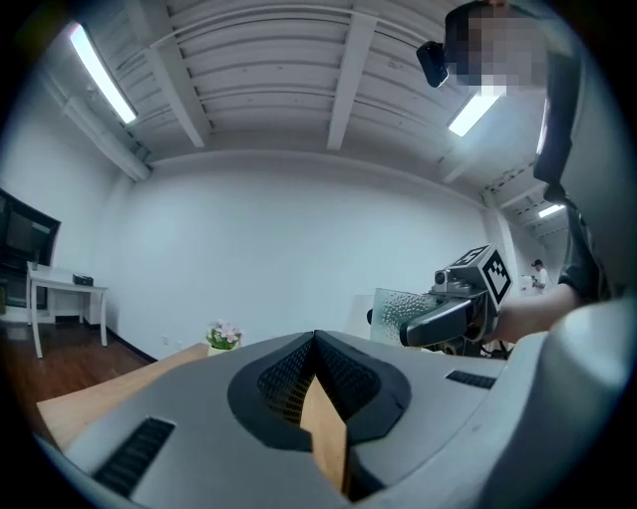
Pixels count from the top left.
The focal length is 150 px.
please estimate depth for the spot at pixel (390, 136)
142.7 centimetres.
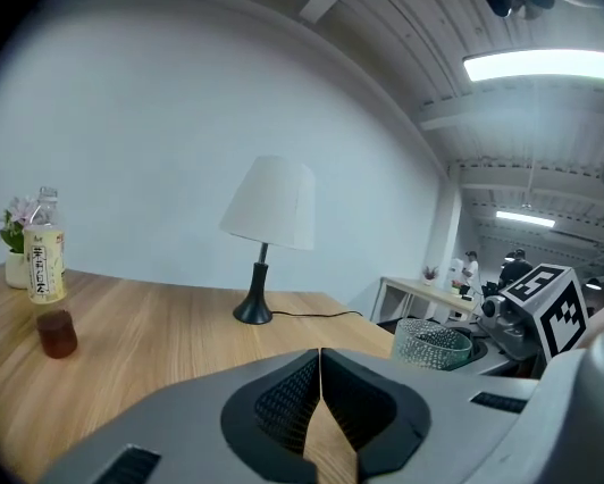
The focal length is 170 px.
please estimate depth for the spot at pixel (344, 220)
143.5 centimetres.
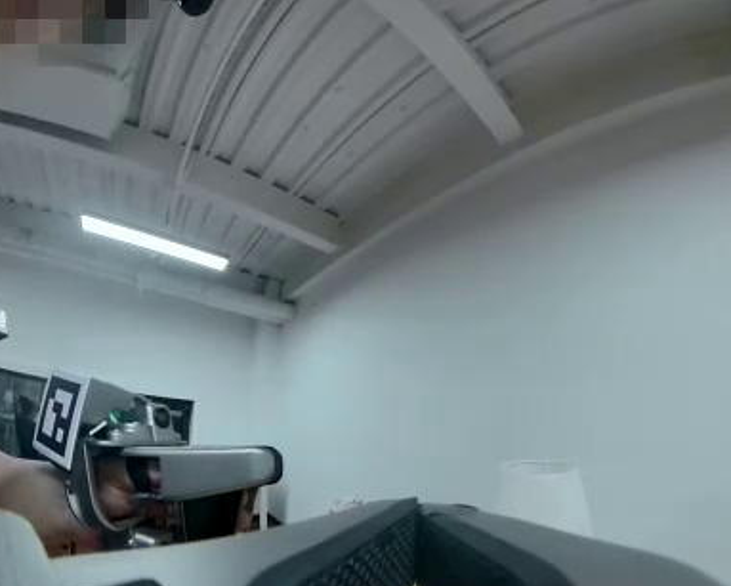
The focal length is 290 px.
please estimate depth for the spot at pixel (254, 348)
371.1 centimetres.
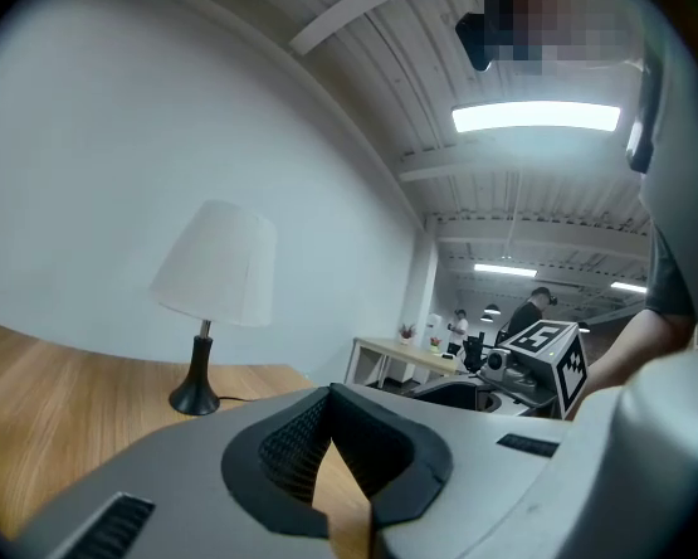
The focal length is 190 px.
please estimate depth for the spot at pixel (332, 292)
161.4 centimetres.
